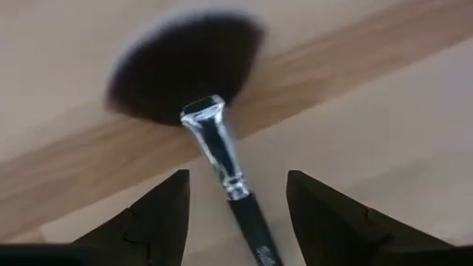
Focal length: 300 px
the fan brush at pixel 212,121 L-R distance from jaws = 1.1cm to the left.
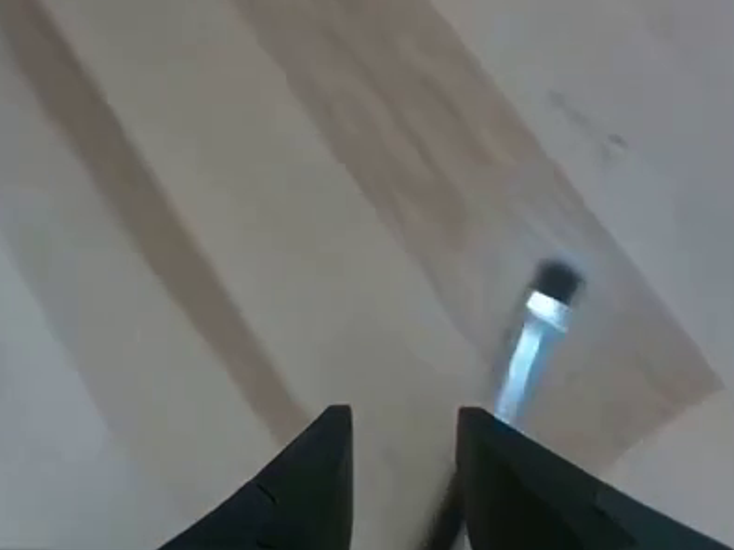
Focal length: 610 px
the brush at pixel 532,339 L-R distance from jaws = 3.4cm to the right.
